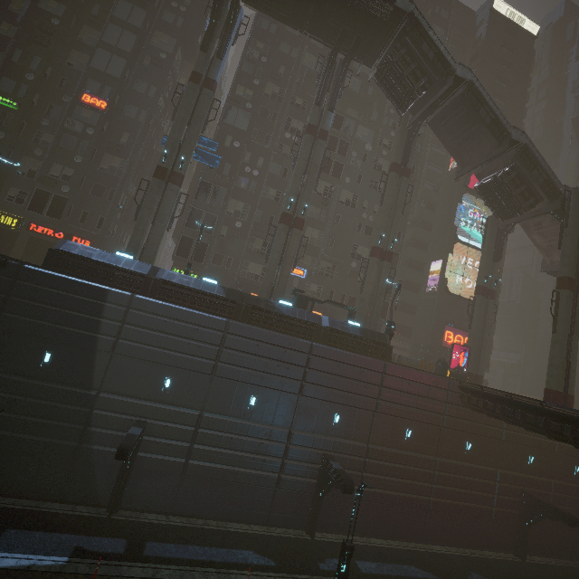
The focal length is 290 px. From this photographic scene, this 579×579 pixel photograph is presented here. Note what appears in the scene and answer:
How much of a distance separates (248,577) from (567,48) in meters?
107

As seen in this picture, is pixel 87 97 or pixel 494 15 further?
pixel 494 15

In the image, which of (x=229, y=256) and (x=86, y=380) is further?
(x=229, y=256)

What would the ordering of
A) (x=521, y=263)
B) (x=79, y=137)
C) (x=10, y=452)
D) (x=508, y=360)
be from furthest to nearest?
(x=521, y=263), (x=508, y=360), (x=79, y=137), (x=10, y=452)

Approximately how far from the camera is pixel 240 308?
778 inches

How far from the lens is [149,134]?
31.1 meters

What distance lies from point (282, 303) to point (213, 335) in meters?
5.42

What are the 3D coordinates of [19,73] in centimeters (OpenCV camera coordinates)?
(-2415, -1930, 2589)

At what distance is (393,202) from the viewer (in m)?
29.0

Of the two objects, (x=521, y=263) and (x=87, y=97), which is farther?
(x=521, y=263)

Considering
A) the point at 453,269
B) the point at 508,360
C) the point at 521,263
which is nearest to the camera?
the point at 453,269

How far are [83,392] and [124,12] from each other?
118 feet

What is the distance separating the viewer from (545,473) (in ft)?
81.5

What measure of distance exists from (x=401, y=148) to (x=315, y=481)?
30314mm

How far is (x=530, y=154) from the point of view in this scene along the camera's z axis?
24938 millimetres

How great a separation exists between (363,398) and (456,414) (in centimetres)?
831

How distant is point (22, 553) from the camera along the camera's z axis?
41.0ft

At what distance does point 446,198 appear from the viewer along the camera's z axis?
131 feet

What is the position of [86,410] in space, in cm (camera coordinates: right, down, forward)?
(-1158, 688, 1650)

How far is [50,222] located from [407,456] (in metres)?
35.2

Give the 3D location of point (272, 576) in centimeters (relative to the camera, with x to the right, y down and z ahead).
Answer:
(-85, 1465, 1477)

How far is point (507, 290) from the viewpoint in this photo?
57.7m

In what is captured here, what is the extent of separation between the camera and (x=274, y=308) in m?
20.6
